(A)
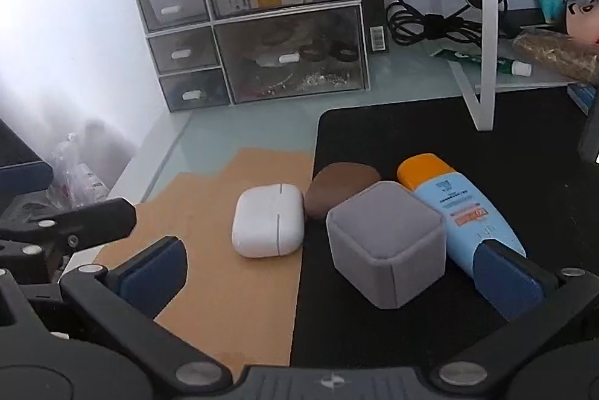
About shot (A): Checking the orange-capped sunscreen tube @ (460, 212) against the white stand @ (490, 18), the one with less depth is the orange-capped sunscreen tube.
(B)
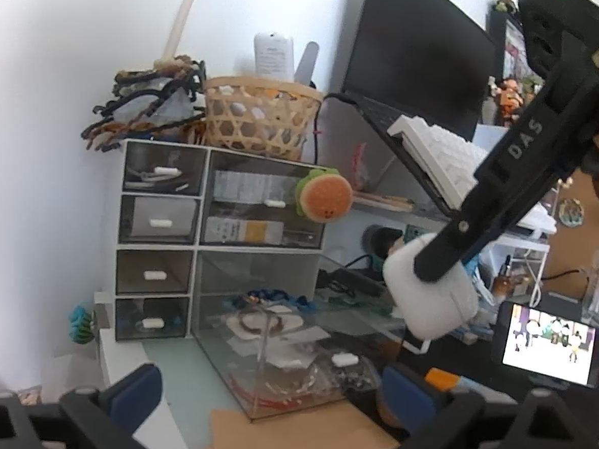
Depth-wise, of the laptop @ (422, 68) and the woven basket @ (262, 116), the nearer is the woven basket.
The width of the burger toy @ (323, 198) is two inches.
